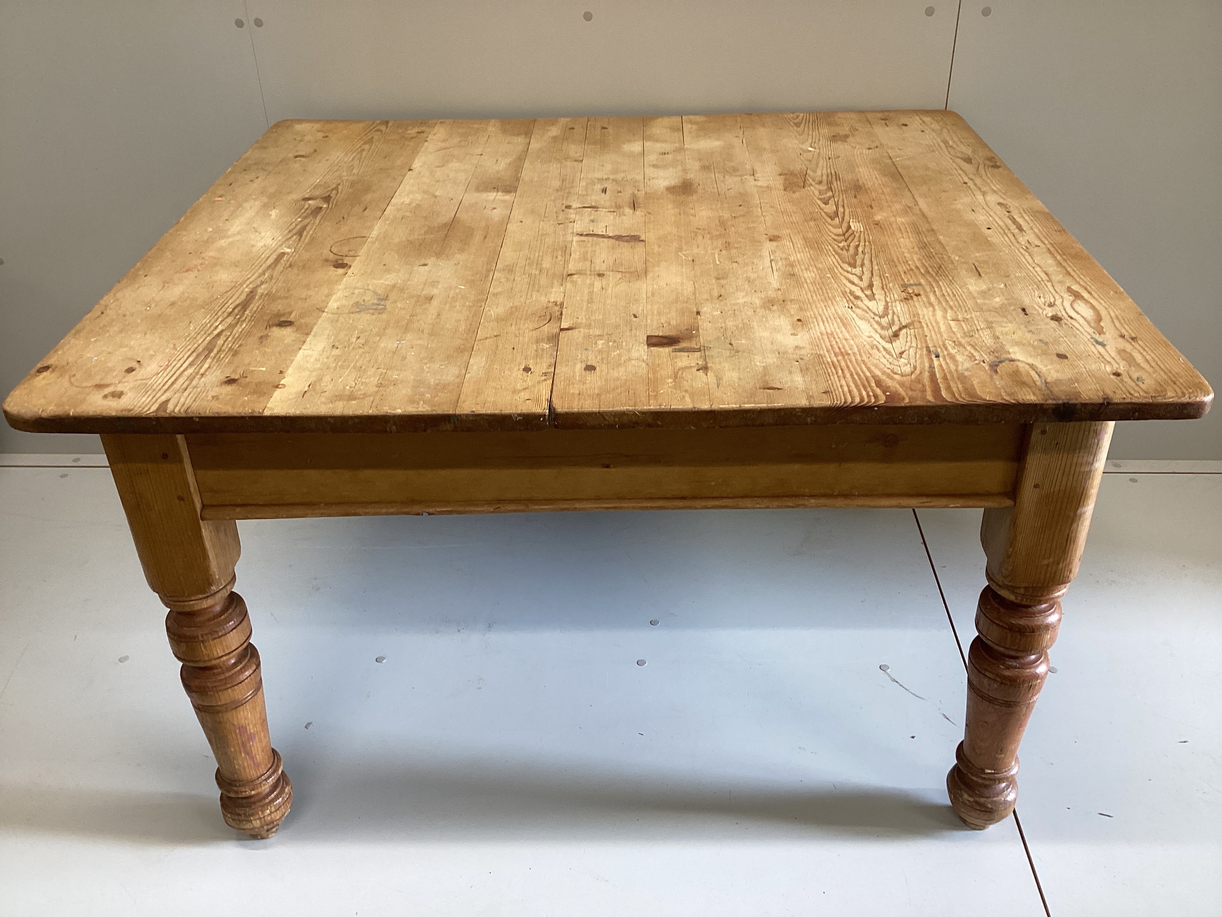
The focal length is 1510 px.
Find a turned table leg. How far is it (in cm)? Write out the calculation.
Pixel: (204, 623)
Endpoints: (142, 435), (270, 835)
Span in pixels = sqrt((270 - 142)^2 + (835 - 435)^2) = 420 px
Actual span ≈ 47.0 cm
Distance from the camera = focal length * actual span / span in pixels = 1510 * 47.0 / 420 = 169.0 cm
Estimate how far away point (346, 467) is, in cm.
158.3
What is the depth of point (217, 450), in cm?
157.1
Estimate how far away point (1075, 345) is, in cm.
155.4
